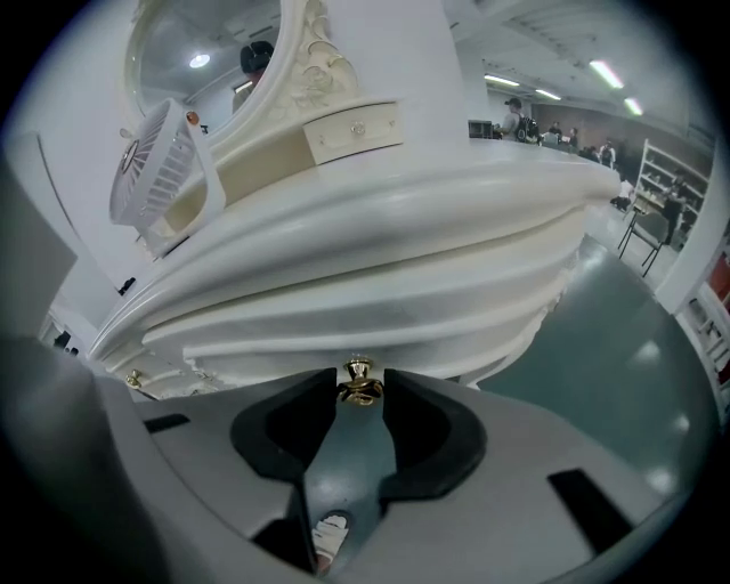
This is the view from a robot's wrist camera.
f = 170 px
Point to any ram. not visible
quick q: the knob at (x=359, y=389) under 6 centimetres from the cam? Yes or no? no
